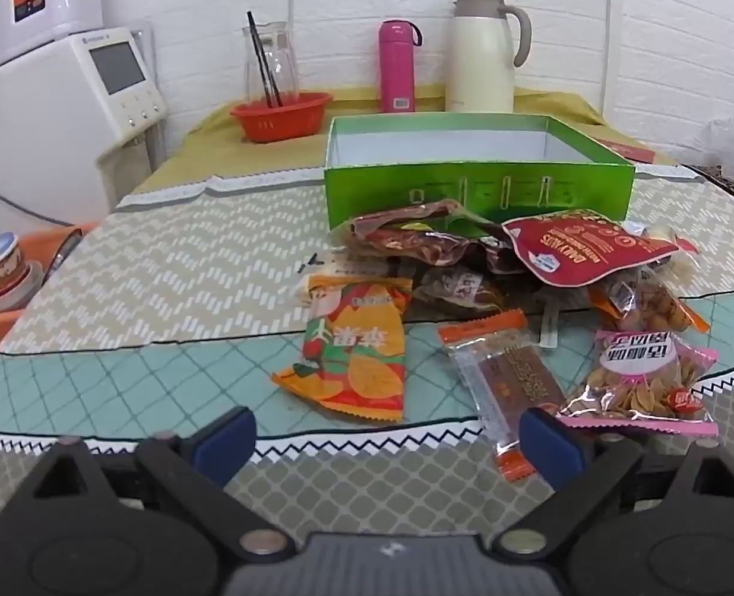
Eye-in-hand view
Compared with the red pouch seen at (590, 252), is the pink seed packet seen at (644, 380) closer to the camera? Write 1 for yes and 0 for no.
1
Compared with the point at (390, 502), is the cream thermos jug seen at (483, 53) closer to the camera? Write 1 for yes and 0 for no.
0
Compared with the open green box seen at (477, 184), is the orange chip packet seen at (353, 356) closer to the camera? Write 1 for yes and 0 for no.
1
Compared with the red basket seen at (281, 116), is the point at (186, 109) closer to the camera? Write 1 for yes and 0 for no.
0
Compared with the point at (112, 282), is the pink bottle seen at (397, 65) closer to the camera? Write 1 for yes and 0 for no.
0
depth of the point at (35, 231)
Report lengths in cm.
Somewhere near 68.0 cm.
